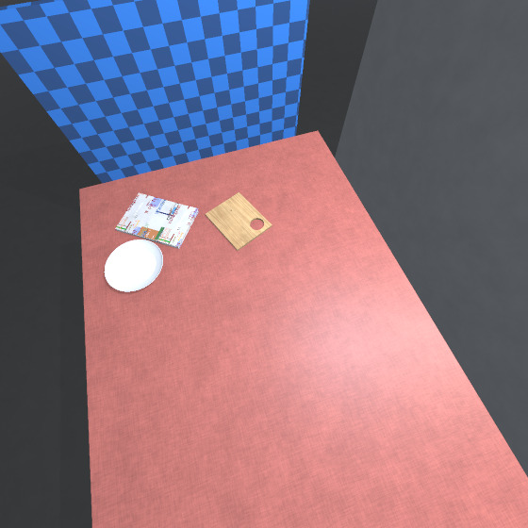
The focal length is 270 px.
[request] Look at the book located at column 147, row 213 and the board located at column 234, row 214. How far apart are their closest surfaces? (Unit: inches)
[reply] 1.1 in
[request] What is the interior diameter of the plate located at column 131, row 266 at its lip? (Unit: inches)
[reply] 6.4 in
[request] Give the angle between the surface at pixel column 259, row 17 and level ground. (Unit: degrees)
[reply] 90°
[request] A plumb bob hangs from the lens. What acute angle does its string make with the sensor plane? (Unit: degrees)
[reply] 64°
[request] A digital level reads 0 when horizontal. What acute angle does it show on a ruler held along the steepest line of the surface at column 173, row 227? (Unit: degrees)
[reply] 0°
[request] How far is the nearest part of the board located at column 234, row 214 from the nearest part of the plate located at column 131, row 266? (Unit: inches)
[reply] 6.8 in
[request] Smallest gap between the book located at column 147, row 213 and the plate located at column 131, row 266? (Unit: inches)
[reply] 0.5 in
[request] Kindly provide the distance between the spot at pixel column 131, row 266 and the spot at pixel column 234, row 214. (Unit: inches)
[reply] 13.3 in
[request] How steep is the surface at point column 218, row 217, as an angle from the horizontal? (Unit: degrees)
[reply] 0°
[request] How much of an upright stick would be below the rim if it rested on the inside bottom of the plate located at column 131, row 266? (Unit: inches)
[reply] 0.5 in
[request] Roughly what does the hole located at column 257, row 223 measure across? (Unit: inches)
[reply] 1.7 in
